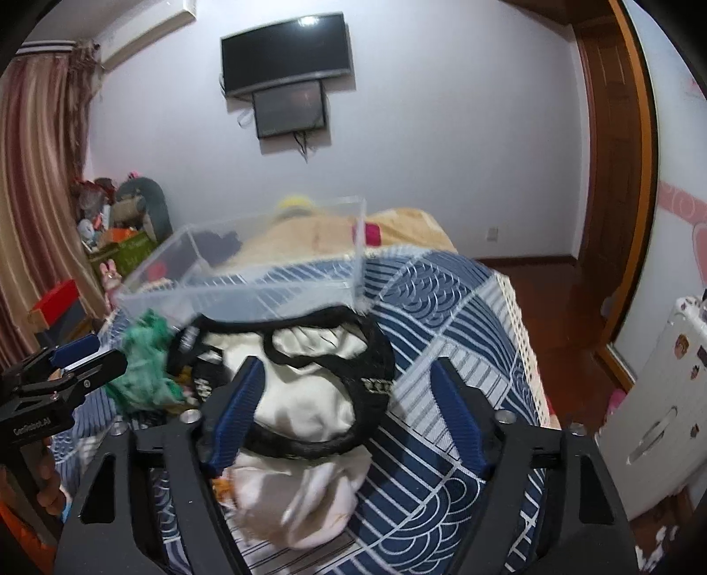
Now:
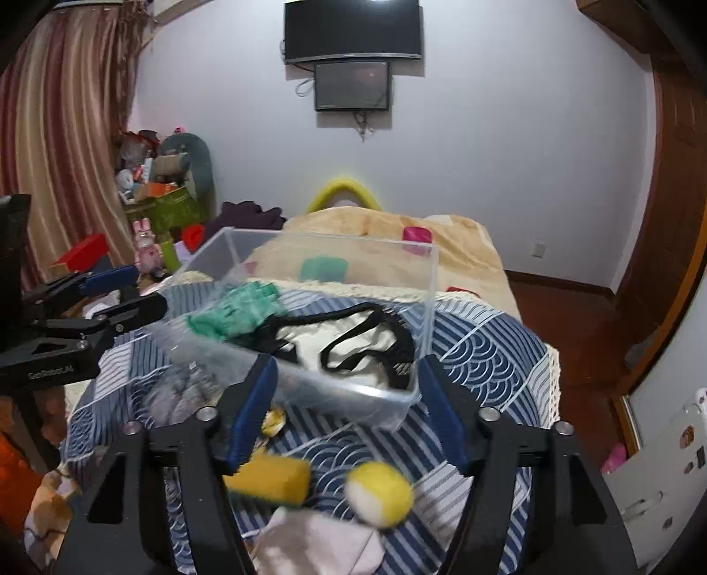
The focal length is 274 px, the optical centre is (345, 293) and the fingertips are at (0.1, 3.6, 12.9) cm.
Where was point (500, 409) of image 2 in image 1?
[453, 313]
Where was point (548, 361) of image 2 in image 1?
[496, 281]
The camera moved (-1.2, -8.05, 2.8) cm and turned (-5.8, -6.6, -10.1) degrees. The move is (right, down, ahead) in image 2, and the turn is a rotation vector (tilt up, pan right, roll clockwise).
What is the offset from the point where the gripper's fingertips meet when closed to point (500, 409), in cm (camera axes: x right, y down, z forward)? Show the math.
Match in image 1: (453, 313)
Lens distortion: too large to triangulate
Depth by eye ≈ 18.1 cm
Right of the camera ≈ 12.6 cm
Down from the camera ≈ 9.3 cm
Offset = (right, down, depth) − fingertips = (12.6, 9.3, 18.1) − (0.1, 3.6, 12.9) = (12.5, 5.7, 5.2) cm
Between the fingers? no
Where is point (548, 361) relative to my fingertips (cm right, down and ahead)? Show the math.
Match in image 1: (496, 281)
Lens distortion: too large to triangulate
Depth by eye ≈ 23.2 cm
Right of the camera ≈ 22.1 cm
Down from the camera ≈ 7.4 cm
Offset = (right, down, depth) − fingertips = (22.1, 7.4, 23.2) − (0.1, 3.6, 12.9) = (22.0, 3.8, 10.3) cm
Between the fingers? no
